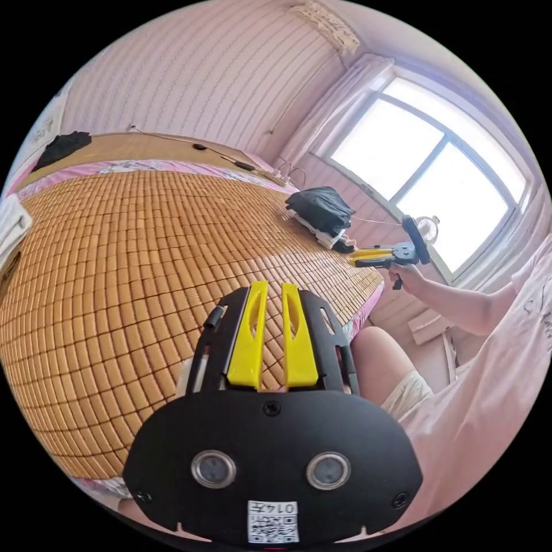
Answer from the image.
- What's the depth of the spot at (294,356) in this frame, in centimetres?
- Roughly 7.0 cm from the viewpoint.
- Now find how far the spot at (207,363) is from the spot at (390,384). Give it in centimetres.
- Roughly 46.8 cm in a straight line.
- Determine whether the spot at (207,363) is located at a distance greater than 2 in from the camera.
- Yes
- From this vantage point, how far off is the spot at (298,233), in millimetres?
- That's 693 mm.
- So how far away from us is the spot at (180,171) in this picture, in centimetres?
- 55.8 cm or so.
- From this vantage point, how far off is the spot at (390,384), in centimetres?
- 30.8 cm, roughly.
